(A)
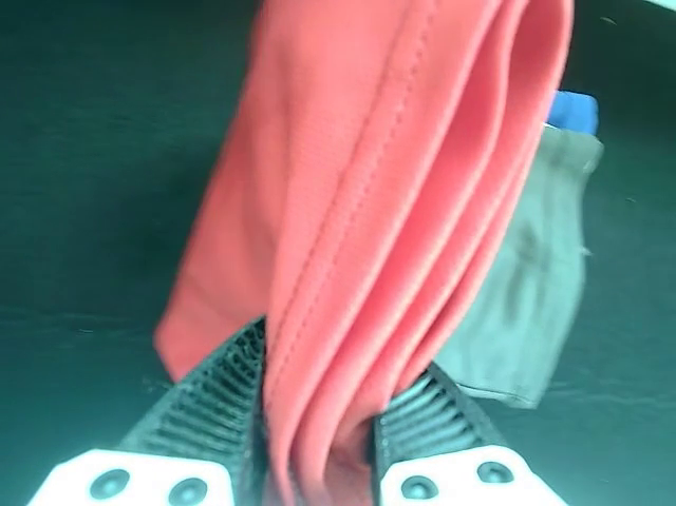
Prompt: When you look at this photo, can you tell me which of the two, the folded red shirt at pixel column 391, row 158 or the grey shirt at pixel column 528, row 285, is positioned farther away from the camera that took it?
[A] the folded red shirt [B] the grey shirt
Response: [B]

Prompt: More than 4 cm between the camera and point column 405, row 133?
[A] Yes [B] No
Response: [A]

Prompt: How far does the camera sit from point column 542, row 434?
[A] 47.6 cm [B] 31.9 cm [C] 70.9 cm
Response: [B]

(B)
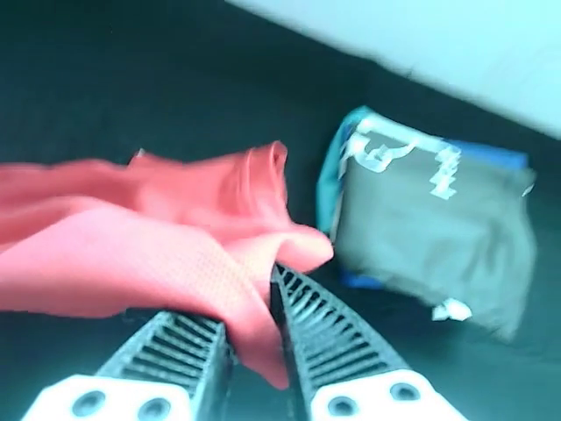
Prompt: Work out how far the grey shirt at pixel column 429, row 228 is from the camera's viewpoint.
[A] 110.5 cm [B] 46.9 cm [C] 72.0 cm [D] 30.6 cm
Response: [D]

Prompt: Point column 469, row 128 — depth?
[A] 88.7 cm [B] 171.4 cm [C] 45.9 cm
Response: [C]

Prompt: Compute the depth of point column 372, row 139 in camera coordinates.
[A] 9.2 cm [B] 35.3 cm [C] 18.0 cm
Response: [B]

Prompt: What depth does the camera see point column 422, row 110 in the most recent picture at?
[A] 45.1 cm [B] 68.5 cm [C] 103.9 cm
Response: [A]

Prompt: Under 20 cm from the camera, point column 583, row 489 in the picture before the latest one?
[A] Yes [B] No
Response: [B]

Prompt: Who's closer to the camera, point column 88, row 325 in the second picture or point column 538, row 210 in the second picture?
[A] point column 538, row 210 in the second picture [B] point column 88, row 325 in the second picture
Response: [B]

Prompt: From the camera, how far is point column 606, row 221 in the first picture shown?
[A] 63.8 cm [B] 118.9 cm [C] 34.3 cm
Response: [C]

